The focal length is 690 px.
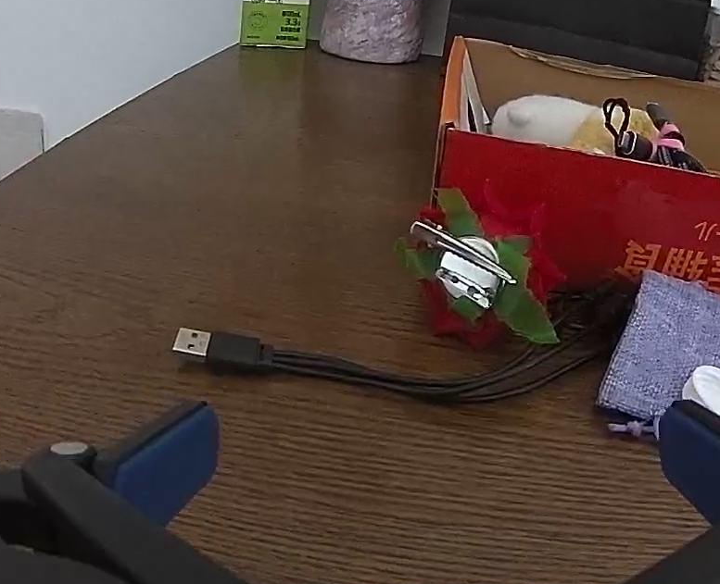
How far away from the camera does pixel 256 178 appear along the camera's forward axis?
0.404 m

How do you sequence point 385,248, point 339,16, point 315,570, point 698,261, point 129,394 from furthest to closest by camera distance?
point 339,16
point 385,248
point 698,261
point 129,394
point 315,570

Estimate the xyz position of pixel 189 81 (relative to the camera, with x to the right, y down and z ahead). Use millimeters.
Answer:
(-152, -180, 573)

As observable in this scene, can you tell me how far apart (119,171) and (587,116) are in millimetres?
290

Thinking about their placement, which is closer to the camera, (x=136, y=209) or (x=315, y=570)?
(x=315, y=570)

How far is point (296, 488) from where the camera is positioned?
208 millimetres

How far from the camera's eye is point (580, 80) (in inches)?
18.70

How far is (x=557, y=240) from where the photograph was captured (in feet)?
0.978

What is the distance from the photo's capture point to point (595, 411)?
24.5 centimetres

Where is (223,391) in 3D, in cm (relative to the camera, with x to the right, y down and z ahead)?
(-4.9, 3.6, 24.4)

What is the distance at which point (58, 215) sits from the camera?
0.345 m

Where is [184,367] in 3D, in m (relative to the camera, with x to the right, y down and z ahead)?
(-0.066, 0.029, 0.253)

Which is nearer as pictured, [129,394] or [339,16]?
[129,394]

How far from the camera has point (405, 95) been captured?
583mm

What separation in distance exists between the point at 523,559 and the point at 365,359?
0.104 meters

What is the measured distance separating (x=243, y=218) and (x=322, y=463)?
175 mm

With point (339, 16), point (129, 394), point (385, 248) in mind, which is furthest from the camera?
point (339, 16)

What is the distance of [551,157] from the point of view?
0.278 meters

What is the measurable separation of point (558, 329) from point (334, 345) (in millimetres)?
90

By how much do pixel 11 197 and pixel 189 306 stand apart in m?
0.157

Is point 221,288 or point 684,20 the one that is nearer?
point 221,288

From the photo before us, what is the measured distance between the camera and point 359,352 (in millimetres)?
269

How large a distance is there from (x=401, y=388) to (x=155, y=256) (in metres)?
0.143
